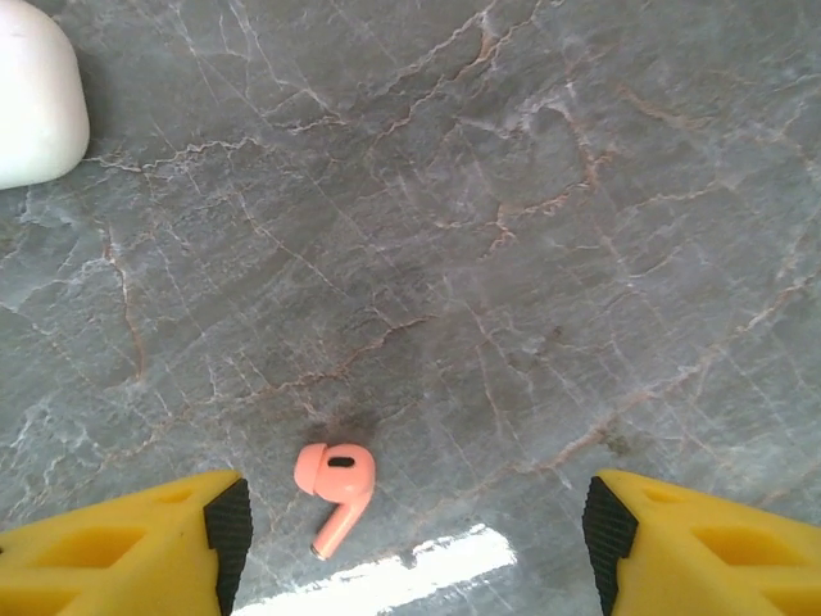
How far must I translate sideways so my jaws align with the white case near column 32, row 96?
0.091 metres to the left
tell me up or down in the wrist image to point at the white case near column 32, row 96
up
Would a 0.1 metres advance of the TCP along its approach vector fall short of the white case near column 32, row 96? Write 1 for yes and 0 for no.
0
